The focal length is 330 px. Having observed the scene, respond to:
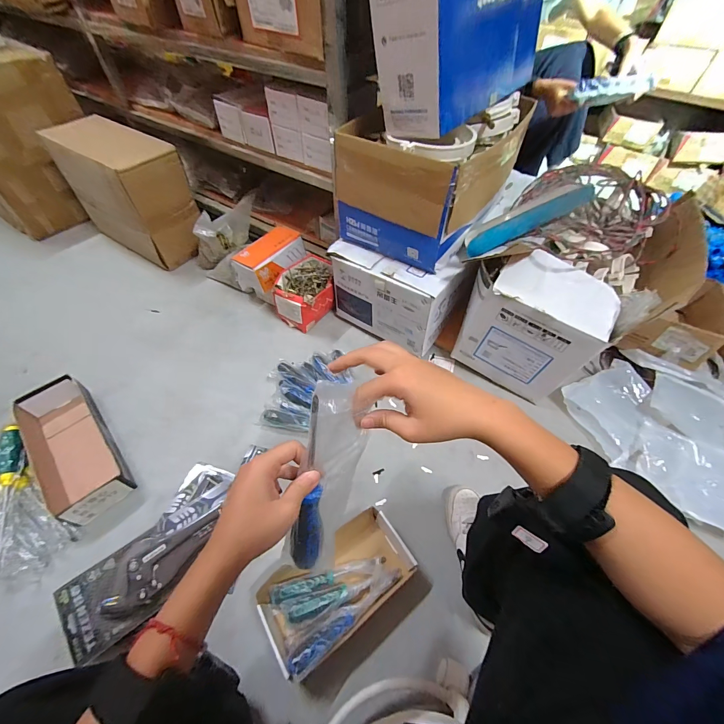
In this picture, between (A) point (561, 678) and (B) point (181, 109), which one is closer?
(A) point (561, 678)

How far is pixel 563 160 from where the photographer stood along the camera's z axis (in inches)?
48.78

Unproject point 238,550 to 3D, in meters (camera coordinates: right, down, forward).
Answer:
(-0.090, 0.137, 0.242)

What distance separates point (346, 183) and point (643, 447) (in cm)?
86.1

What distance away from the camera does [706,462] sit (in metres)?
0.68

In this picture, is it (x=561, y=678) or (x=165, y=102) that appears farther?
(x=165, y=102)

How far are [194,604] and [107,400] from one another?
0.78 metres

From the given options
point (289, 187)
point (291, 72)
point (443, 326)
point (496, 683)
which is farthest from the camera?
point (289, 187)

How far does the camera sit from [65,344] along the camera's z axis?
0.89 m

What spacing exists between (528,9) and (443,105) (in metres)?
0.30

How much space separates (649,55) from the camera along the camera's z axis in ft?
3.79

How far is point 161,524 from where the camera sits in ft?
2.06

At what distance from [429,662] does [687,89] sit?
1.86 m

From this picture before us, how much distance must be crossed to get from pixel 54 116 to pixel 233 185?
1.852ft

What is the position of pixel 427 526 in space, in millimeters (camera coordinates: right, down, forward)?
(132, 333, 674)

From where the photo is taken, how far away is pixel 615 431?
750mm

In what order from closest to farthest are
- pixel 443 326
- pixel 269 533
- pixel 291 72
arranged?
pixel 269 533
pixel 291 72
pixel 443 326

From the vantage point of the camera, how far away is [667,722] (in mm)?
201

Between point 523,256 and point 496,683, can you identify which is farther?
point 523,256

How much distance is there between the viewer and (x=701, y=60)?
1.09m

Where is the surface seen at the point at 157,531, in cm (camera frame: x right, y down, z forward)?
(-37.7, 31.2, 61.2)

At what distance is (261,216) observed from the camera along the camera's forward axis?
3.575 ft

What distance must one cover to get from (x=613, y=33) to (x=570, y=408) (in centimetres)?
109.9
